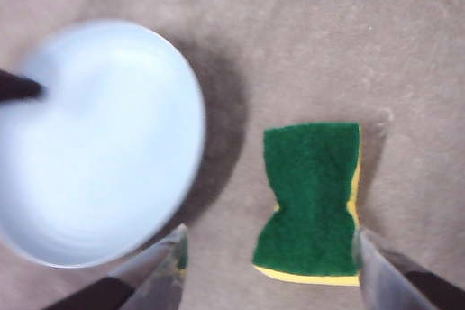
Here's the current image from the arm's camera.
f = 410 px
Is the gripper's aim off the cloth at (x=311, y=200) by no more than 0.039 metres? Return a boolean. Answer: False
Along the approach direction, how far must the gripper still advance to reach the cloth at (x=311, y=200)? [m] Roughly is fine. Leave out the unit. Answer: 0.12
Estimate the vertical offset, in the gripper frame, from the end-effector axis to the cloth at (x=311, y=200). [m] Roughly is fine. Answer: down 0.04
